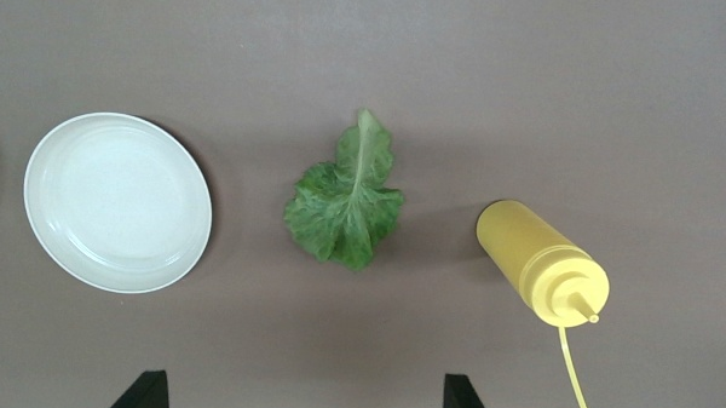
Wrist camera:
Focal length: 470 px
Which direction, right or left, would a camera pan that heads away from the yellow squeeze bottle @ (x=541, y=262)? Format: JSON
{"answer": "left"}
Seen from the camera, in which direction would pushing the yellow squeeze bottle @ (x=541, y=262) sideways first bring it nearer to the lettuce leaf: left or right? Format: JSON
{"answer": "left"}
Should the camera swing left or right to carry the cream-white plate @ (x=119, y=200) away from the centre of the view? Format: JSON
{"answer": "right"}
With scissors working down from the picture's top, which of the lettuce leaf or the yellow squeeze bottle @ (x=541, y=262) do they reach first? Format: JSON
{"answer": "the lettuce leaf"}
